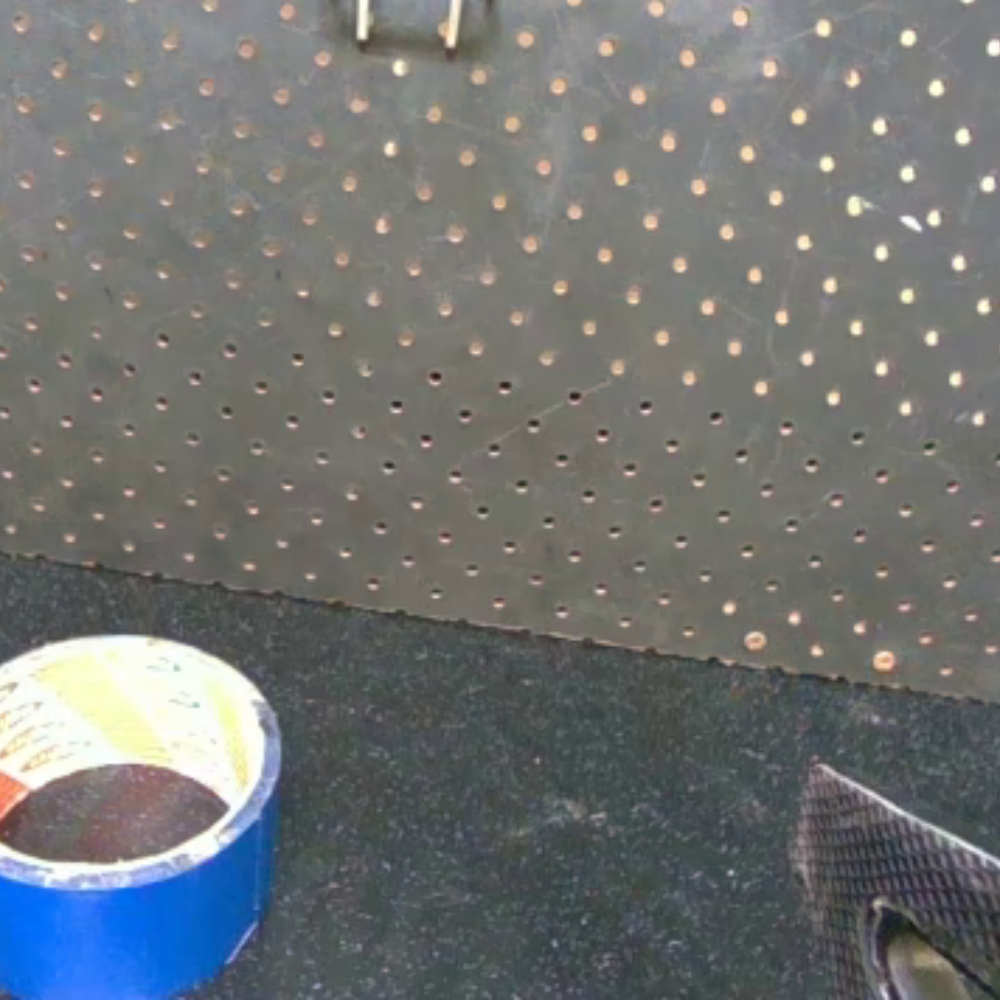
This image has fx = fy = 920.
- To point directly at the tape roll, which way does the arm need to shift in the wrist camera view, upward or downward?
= down
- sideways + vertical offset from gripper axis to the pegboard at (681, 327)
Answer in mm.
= right by 105, then down by 24
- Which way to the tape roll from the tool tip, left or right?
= left
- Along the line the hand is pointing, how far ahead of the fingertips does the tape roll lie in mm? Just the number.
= 65
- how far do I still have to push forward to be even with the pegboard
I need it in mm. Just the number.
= 239
